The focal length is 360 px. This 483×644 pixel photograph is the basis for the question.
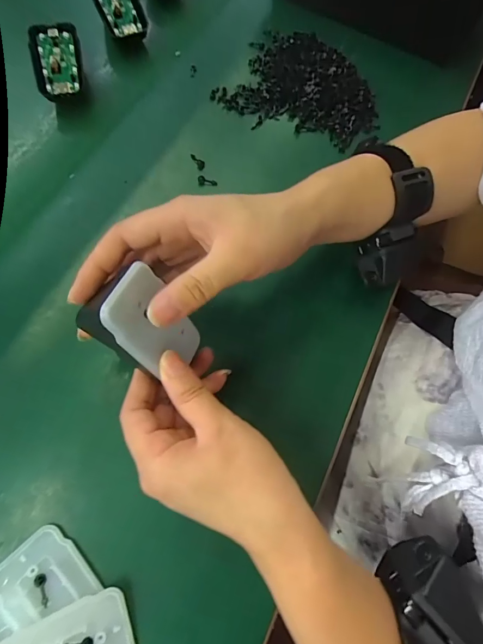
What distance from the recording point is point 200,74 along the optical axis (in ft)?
1.227

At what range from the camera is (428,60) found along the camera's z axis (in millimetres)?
416

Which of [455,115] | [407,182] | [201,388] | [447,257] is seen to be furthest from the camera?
[447,257]

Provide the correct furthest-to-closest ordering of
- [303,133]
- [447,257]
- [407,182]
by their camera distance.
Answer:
[447,257], [303,133], [407,182]

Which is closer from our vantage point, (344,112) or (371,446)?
(371,446)

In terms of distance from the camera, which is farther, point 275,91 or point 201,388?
point 275,91

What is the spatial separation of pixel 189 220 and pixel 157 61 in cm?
30.0

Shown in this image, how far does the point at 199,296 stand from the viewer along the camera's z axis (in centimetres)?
19.3

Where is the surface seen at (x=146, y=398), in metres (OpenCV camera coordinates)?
(-0.056, 0.045, 0.215)

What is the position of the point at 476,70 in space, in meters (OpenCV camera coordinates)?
(0.266, -0.284, 0.407)

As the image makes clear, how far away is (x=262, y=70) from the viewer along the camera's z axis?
15.11 inches

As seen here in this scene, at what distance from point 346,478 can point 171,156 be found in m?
0.336

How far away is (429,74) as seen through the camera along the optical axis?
423 mm

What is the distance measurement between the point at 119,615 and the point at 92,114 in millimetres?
406

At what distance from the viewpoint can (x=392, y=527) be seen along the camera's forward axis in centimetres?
28.4

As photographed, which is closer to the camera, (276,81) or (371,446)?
(371,446)

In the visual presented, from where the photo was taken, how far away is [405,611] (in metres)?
0.197

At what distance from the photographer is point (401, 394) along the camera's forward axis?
303mm

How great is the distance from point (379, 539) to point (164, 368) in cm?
23.6

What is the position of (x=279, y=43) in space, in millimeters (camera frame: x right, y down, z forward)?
(42, -305, 397)

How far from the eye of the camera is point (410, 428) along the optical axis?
0.285 meters

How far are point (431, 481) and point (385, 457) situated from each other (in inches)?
3.37

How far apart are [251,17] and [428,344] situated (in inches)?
15.90
